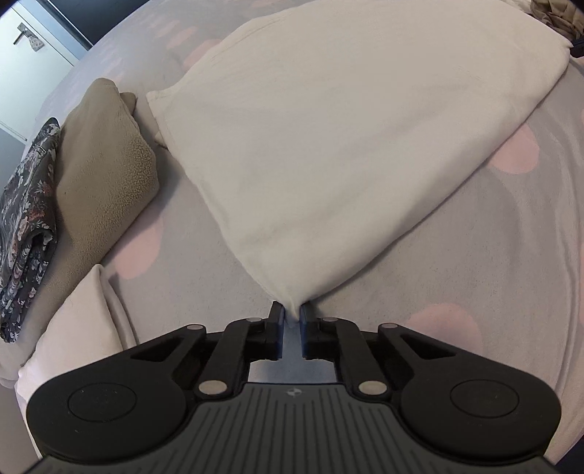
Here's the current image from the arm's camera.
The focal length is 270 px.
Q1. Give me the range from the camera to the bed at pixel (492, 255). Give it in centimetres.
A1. 14.7 cm

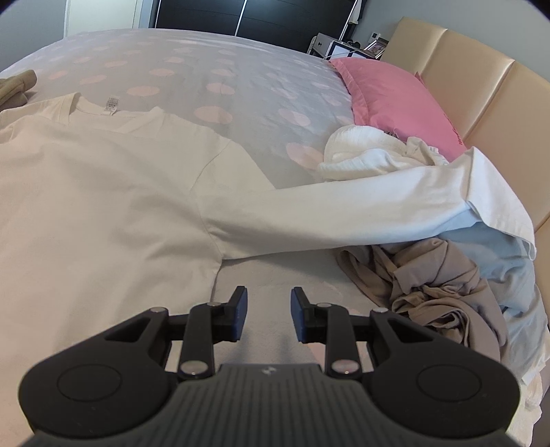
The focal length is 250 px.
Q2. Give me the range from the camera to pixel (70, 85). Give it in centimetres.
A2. 40.4 cm

